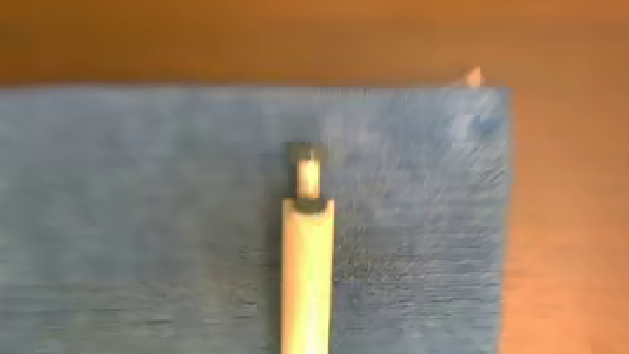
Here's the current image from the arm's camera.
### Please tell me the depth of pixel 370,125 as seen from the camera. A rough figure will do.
30 cm

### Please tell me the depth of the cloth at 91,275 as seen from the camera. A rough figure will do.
31 cm

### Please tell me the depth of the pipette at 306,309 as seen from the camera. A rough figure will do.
29 cm

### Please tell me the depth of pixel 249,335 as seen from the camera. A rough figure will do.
30 cm

